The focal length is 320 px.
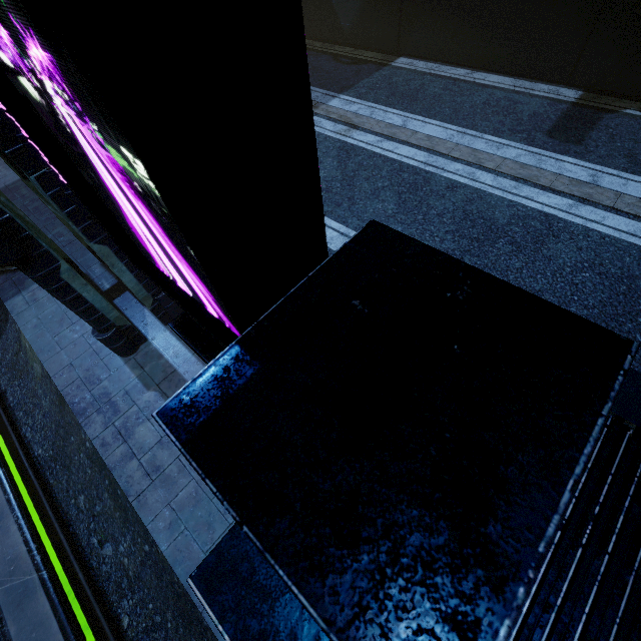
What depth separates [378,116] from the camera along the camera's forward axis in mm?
9766

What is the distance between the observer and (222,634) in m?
1.02

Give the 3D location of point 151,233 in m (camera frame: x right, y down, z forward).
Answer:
(-0.96, -0.49, 1.83)

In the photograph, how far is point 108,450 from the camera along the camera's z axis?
191 inches

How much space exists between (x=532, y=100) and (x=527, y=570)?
12521 mm

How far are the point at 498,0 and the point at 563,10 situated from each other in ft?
6.03

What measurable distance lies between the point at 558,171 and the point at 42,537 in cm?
1235

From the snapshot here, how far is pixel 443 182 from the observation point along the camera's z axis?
765 centimetres

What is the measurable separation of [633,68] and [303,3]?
1216 centimetres

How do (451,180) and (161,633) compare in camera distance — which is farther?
(451,180)

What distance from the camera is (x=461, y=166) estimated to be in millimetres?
7957

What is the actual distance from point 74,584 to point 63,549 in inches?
22.0

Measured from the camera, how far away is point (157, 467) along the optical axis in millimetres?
4641

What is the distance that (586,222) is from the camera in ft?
21.3

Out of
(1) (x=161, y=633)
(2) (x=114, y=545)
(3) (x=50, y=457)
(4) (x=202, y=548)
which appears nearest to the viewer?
(4) (x=202, y=548)

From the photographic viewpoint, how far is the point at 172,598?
4289 millimetres

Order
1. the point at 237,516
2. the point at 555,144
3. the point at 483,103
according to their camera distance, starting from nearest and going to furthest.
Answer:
the point at 237,516 < the point at 555,144 < the point at 483,103

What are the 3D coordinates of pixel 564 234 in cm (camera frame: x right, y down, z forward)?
(484, -170, 636)

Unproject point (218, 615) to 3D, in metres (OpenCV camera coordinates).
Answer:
(-0.33, 0.96, 1.05)

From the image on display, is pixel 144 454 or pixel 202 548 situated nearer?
pixel 202 548

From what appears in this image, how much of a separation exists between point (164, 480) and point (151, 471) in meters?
0.26

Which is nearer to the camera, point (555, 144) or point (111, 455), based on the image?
point (111, 455)

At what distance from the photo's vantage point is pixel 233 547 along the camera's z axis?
1.15 m
